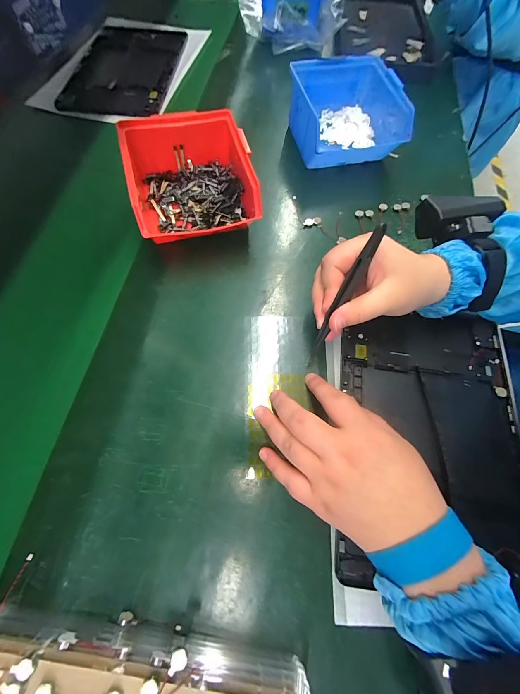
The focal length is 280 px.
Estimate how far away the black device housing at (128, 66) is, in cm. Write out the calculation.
Edges: (55, 107), (186, 34)
True size ≈ 24.9 cm
Apparent size = √((186 - 55)² + (107 - 34)²) = 150 px
Distance = focal length · true size / apparent size = 280 · 24.9 / 150 = 46.5 cm
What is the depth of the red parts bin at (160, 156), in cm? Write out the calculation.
Edges: (126, 185), (251, 161)
True size ≈ 13.8 cm
Apparent size = √((251 - 126)² + (185 - 161)²) = 127 px
Distance = focal length · true size / apparent size = 280 · 13.8 / 127 = 30.4 cm
